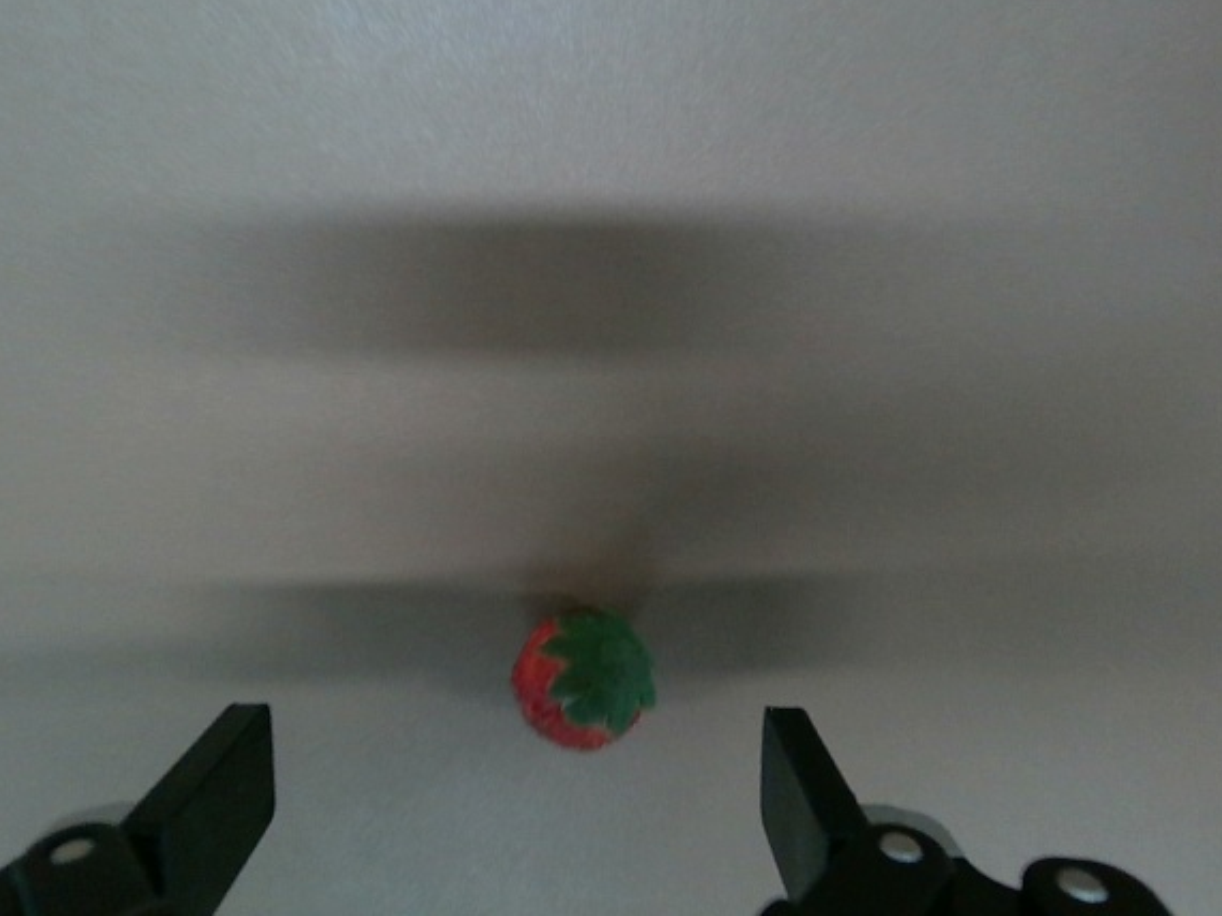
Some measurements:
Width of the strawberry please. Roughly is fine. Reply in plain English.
The strawberry is roughly 3 centimetres across.
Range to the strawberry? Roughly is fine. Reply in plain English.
Looking through the camera, the strawberry is about 18 centimetres away.
